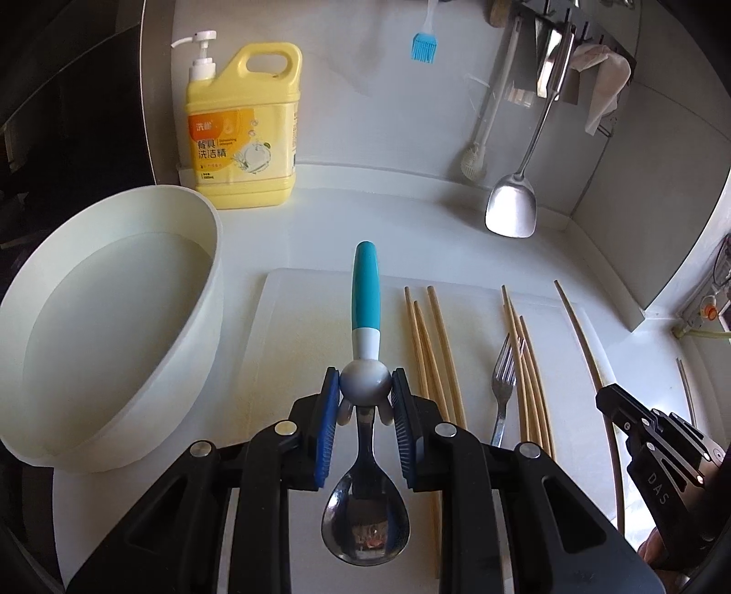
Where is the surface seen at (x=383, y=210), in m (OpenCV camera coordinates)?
(0.025, -0.131, 0.372)

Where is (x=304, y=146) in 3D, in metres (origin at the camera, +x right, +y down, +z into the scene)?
(-0.089, -0.231, 0.353)

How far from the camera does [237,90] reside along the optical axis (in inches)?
8.28

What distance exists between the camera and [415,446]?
0.238ft

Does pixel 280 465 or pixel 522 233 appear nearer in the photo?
pixel 280 465

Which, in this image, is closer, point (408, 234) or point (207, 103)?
point (207, 103)

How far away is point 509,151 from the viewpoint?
361mm

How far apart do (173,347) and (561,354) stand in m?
0.33

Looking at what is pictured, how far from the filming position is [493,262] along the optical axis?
33.5cm

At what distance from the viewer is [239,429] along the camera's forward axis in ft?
0.52

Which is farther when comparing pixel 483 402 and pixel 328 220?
pixel 328 220

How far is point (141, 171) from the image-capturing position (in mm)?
256

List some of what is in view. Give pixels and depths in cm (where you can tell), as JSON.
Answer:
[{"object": "blue silicone brush", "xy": [423, 46]}, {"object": "steel spatula", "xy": [512, 210], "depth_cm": 35.7}, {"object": "yellow detergent bottle", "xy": [242, 128], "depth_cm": 24.7}, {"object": "teal-handled spoon", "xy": [366, 297], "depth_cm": 13.3}, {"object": "white cutting board", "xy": [297, 329], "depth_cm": 21.6}]

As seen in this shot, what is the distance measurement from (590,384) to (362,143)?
0.42 meters

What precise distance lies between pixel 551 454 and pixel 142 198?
46.2 centimetres

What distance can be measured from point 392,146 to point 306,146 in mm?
126

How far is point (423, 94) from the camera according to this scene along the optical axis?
0.988 ft

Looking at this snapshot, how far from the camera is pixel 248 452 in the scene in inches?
2.54
